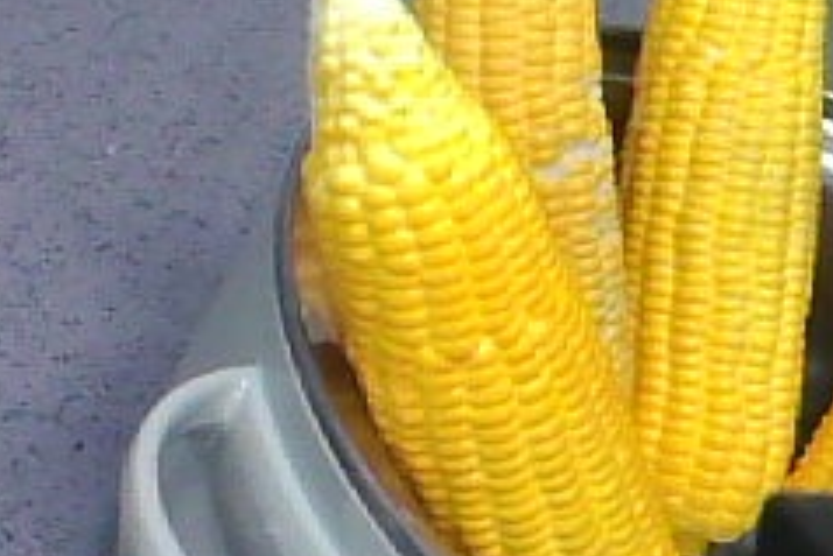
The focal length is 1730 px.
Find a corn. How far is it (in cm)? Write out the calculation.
Position in the image: (463, 316)
Edges: (369, 409), (589, 318)
Size in the image = √((589 - 369)² + (409 - 318)²) = 238 px
Physical size ≈ 4.4 cm
Distance from the camera = focal length · physical size / size in the image = 1730 · 4.4 / 238 = 32.0 cm
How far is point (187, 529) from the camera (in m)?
0.335
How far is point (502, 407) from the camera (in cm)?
31.4
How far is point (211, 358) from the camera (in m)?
0.352
